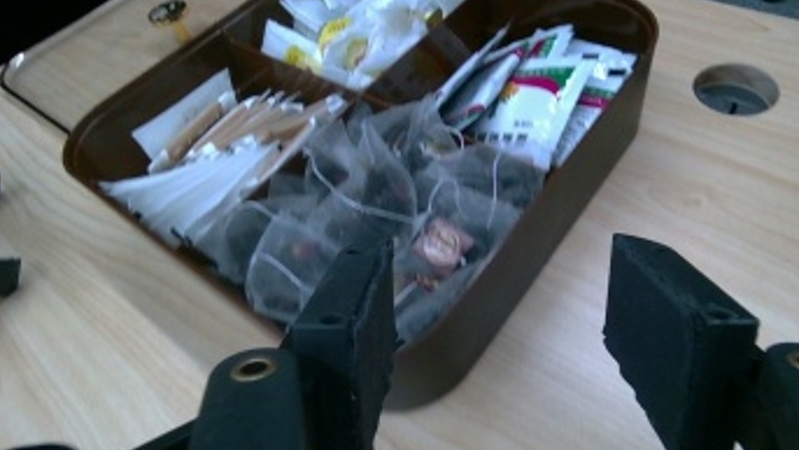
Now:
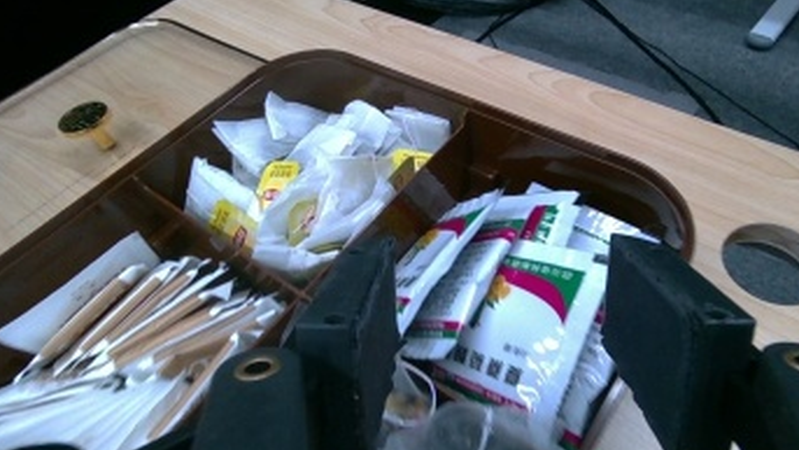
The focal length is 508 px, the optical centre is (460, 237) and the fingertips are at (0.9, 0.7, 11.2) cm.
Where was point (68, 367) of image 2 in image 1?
[186, 160]
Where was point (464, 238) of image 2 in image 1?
[483, 55]
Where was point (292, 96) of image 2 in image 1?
out of view
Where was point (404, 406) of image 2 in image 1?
[442, 148]
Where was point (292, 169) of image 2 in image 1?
[346, 23]
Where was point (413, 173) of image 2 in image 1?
[441, 19]
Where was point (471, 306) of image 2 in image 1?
[489, 98]
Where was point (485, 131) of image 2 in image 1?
out of view
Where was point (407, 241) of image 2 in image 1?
[436, 81]
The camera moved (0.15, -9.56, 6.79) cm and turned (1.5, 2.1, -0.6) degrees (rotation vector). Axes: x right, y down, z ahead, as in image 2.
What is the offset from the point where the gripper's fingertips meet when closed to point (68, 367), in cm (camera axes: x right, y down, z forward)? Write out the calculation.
Same point in image 1: (186, 160)
Lens distortion: small
Without the rotation = (186, 160) rotated by (-1.5, -2.1, 0.6) degrees = (163, 169)
Disparity in y = 169 − 367 = -198 px
Pixels from centre = 169 − 237 = -68 px
Depth = (focal length × move down − pixels from centre × move ahead) / disparity = (508 × (-9.56) − (-68) × 6.79) / (-198) = (-4856.48 − (-461.72)) / (-198) = -4394.76 / (-198) = 22.2 cm
Right of the camera ≈ -17.3 cm
Down from the camera ≈ 5.7 cm
From the fingertips = (right, down, depth) − fingertips = (-17.3, 5.7, 22.2) − (0.9, 0.7, 11.2) = (-18.2, 5.0, 11.0) cm
Between the fingers? no
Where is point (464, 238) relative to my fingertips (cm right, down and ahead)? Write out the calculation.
Same point in image 1: (483, 55)
Lens distortion: small
Without the rotation = (483, 55) rotated by (-1.5, -2.1, 0.6) degrees = (466, 70)
Disparity in y = 70 − 238 = -168 px
Pixels from centre = 70 − 237 = -167 px
Depth = (focal length × move down − pixels from centre × move ahead) / disparity = (508 × (-9.56) − (-167) × 6.79) / (-168) = (-4856.48 − (-1133.93)) / (-168) = -3722.55 / (-168) = 22.2 cm
Right of the camera = (x − centre x) × depth / focal length = (464 − 460) × 22.2 / 508 = 0.2 cm
Down from the camera = (y − centre y) × depth / focal length = (238 − 237) × 22.2 / 508 = 0.0 cm
From the fingertips = (right, down, depth) − fingertips = (0.2, 0.0, 22.2) − (0.9, 0.7, 11.2) = (-0.7, -0.7, 11.0) cm
Between the fingers? no
